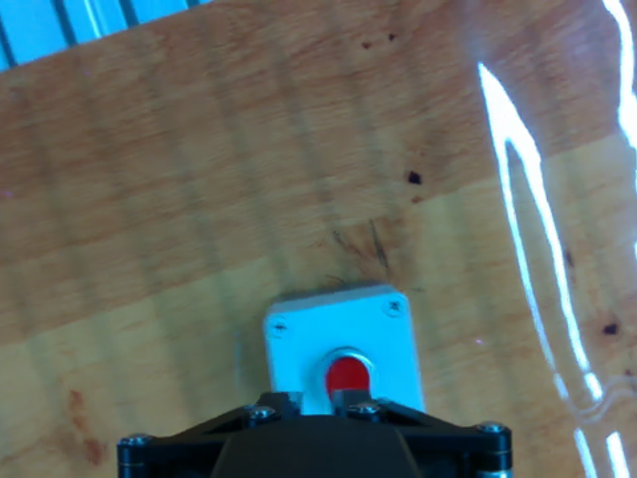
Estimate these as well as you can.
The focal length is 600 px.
Compute the depth of the spot at pixel (297, 100) in camera coordinates. Give it in cm.
=> 38.7
Depth of the spot at pixel (186, 456) from the viewer? Give it in cm.
=> 12.8
How far does the camera sit from the spot at pixel (462, 106)? Give it in cm.
=> 39.2
